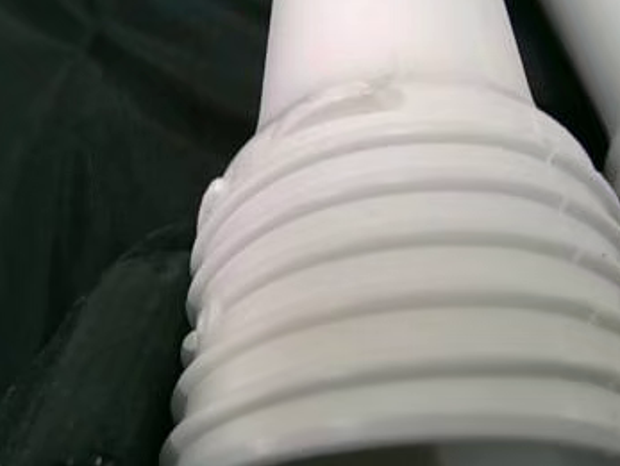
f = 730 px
Operator: Depth-wise, which is further back, the point at (617,136) or the point at (115,327)?
Robot: point at (617,136)
Operator: Distance between the point at (206,227) and the point at (385,202) please
[centimetres] No need to be exact. Leave out the unit.
Robot: 2
Operator: Estimate the distance that separates the point at (617,136) and the point at (367,347). [centimetres] No need to be exact. Leave out the unit.
Robot: 6
